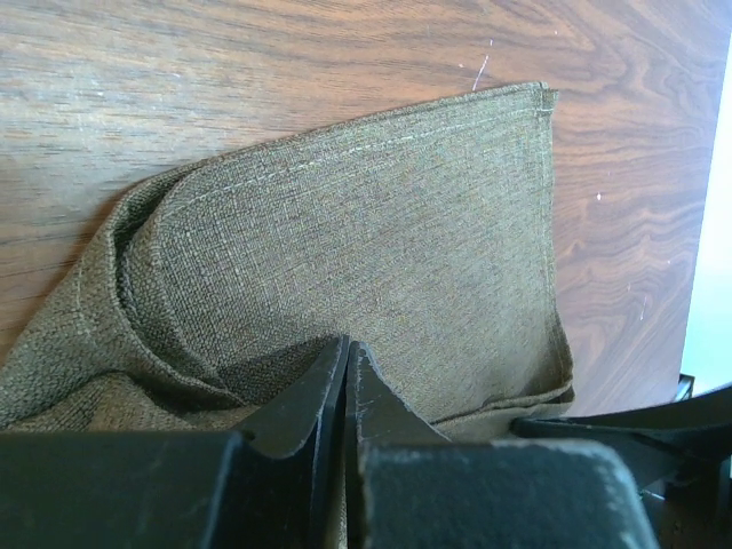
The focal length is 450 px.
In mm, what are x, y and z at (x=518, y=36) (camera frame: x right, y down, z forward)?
(67, -111, 202)

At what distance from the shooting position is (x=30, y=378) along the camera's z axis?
0.296ft

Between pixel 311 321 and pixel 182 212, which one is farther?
pixel 311 321

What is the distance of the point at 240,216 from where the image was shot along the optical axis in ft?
0.39

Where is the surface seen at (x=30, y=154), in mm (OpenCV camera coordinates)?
(-68, -25, 88)

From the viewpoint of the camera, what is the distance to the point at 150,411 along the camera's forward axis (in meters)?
0.10

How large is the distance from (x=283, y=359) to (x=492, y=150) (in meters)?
0.13

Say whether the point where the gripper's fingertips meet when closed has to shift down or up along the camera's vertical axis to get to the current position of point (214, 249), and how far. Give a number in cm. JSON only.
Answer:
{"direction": "up", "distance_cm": 3.2}

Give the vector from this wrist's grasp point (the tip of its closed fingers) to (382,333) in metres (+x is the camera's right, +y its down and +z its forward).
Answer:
(0.012, -0.004, 0.017)

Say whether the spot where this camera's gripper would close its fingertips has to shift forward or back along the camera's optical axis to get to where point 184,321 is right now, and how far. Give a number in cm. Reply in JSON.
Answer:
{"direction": "back", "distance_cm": 3.6}

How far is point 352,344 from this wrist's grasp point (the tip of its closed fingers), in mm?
11

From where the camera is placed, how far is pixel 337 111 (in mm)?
138

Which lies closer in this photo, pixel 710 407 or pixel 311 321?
pixel 311 321

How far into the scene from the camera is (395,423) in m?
0.08

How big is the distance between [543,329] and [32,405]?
240mm

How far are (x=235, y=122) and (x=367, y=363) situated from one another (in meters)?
0.07

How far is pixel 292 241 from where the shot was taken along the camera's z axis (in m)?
0.13

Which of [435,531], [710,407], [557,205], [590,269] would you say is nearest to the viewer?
[435,531]

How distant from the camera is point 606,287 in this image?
1.112 ft

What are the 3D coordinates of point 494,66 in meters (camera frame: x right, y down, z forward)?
(0.053, -0.092, 0.193)

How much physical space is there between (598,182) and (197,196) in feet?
0.89

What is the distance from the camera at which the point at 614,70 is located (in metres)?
0.29

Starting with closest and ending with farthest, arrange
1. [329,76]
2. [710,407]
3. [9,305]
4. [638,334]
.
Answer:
[9,305] < [329,76] < [710,407] < [638,334]

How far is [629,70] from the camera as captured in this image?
0.30m

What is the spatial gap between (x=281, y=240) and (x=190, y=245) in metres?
0.03

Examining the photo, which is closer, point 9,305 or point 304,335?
point 9,305

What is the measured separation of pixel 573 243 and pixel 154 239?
0.827 ft
